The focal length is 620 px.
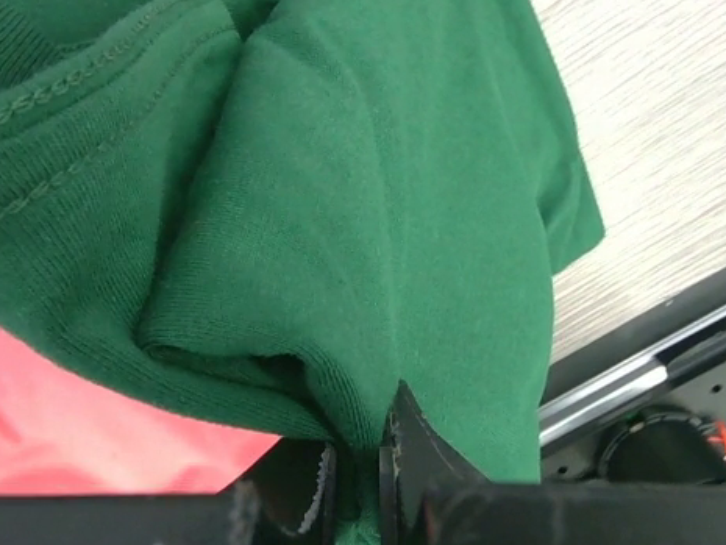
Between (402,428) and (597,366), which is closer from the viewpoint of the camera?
(402,428)

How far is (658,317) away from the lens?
335 mm

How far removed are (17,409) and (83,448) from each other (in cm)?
3.3

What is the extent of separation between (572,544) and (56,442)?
0.294 m

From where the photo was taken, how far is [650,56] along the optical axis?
0.908 ft

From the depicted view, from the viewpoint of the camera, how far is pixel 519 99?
26.3 centimetres

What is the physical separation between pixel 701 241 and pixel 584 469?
152 millimetres

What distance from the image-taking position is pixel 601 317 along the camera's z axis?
12.96 inches

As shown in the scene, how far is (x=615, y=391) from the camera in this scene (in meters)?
0.348

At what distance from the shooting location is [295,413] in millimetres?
113

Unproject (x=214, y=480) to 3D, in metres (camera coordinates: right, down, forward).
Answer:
(-0.074, 0.103, 0.300)

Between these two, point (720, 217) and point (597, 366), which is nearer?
point (720, 217)

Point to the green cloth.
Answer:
(347, 216)

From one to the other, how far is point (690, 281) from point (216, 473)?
26.8 cm

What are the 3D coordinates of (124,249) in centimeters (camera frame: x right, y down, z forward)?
(-5.1, -0.5, 13.2)

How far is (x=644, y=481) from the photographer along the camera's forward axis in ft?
1.029

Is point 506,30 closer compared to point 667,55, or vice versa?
point 506,30

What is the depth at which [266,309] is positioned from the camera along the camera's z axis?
118mm
